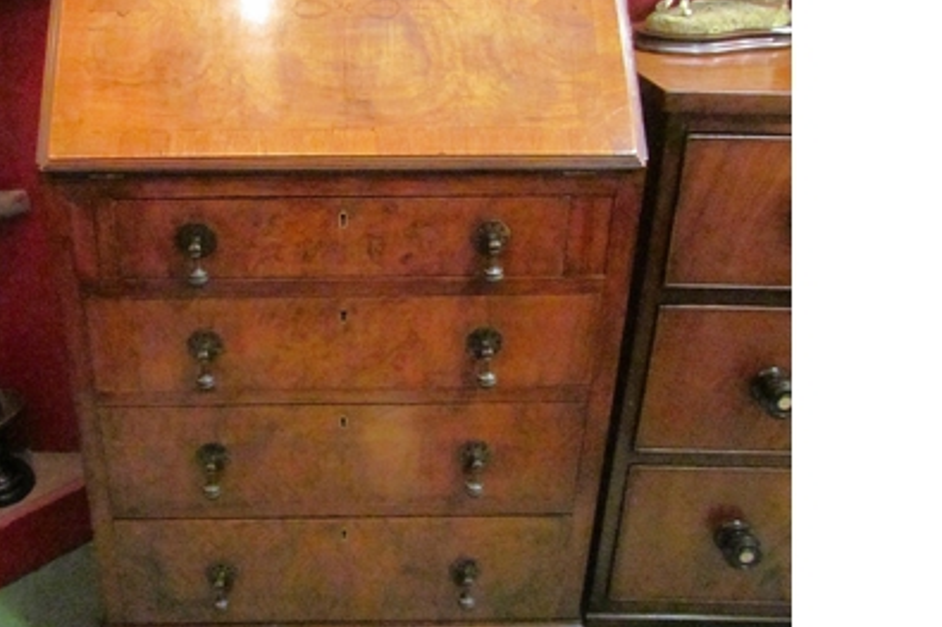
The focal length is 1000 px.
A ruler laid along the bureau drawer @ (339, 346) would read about 0.523 m.
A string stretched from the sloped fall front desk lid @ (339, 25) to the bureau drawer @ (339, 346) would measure 0.332 m.
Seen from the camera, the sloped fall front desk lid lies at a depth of 1.016 m.
